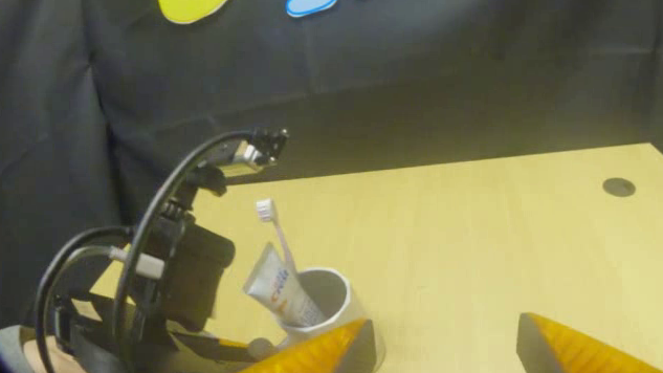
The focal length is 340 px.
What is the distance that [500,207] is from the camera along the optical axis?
416 millimetres

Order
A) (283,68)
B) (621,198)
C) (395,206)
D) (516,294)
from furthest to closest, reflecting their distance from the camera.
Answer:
(283,68)
(395,206)
(621,198)
(516,294)

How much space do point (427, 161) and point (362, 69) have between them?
0.734ft

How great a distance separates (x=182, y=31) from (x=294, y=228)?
573 millimetres

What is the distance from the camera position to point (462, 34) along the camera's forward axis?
43.7 cm

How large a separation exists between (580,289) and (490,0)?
456 millimetres

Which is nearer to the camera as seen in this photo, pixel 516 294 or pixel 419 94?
pixel 516 294

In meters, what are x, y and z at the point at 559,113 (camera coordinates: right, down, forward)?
(0.361, -0.137, 0.442)

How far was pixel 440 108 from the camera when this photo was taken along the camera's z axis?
0.528 m

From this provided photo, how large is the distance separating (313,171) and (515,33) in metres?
0.488

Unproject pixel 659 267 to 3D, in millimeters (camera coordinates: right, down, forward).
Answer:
(331, 106, 218)

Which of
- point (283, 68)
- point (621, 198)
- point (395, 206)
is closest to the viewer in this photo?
point (621, 198)

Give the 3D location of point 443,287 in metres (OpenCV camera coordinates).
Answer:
(0.114, 0.124, 0.331)

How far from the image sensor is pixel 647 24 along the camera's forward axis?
0.910ft

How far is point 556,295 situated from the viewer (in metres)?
0.261

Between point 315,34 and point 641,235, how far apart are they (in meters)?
0.617

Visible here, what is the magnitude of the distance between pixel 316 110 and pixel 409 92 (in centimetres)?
18.5

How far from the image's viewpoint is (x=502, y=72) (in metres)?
0.446

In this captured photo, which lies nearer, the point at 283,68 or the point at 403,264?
the point at 403,264

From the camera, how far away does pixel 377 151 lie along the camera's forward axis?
0.628 metres

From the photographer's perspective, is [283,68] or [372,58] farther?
[283,68]

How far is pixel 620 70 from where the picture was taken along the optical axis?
34.9cm

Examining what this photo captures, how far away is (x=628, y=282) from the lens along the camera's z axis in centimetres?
22.7
